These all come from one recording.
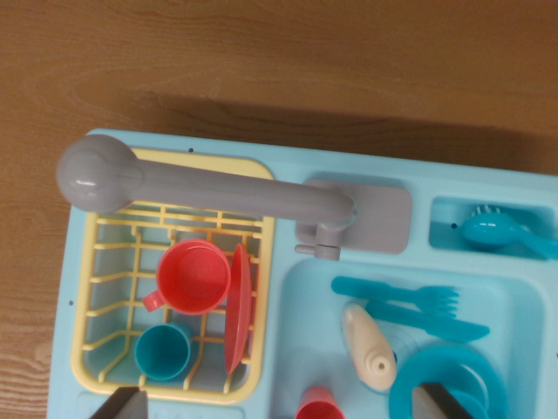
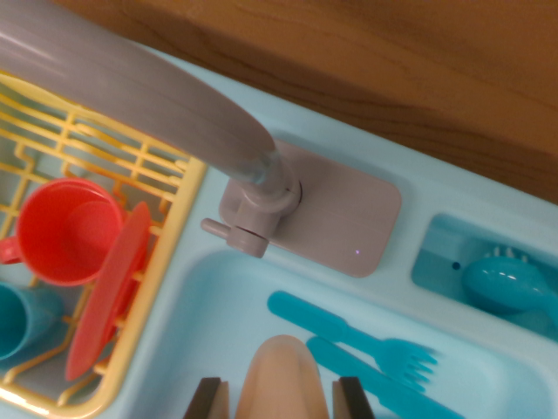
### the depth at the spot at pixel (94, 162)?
0.324 m

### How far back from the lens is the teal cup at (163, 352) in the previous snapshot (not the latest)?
0.447 m

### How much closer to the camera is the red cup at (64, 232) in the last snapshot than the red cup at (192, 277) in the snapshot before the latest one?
0.128 m

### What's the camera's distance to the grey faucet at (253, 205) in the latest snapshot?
0.221 m

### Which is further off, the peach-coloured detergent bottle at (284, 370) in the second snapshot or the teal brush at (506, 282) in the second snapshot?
the teal brush

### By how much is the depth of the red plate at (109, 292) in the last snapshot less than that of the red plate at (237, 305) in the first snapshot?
0.141 m

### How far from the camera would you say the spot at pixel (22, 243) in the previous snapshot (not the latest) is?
0.512 m

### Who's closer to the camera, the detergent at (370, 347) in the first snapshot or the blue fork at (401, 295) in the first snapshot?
the detergent

